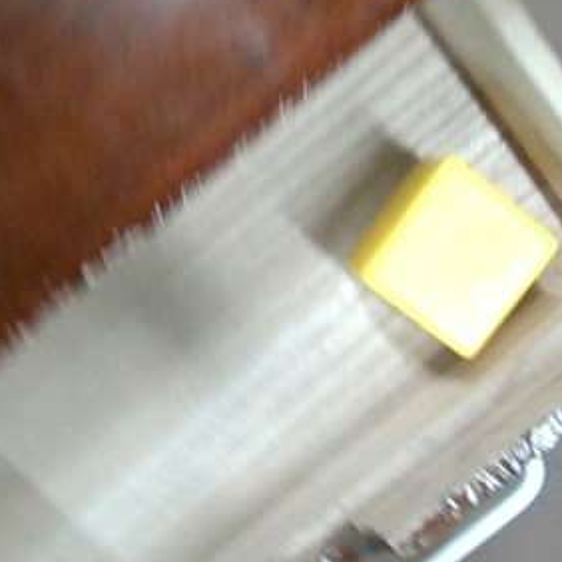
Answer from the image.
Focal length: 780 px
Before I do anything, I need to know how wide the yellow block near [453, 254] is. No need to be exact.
0.06 m
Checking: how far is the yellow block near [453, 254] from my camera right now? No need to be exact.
0.25 m
